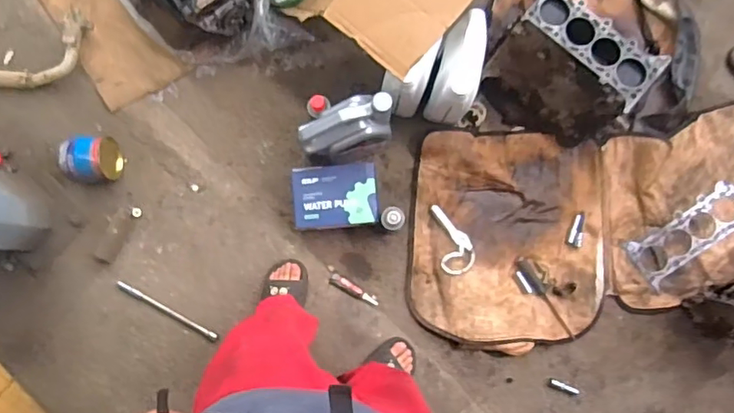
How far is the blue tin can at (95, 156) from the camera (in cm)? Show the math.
Edges: (57, 160), (125, 160)
Real span ≈ 18.1 cm
Span in pixels = 125 - 57 = 68 px
Focal length ≈ 550 px
Distance = focal length × real span / span in pixels = 550 × 18.1 / 68 = 146.4 cm
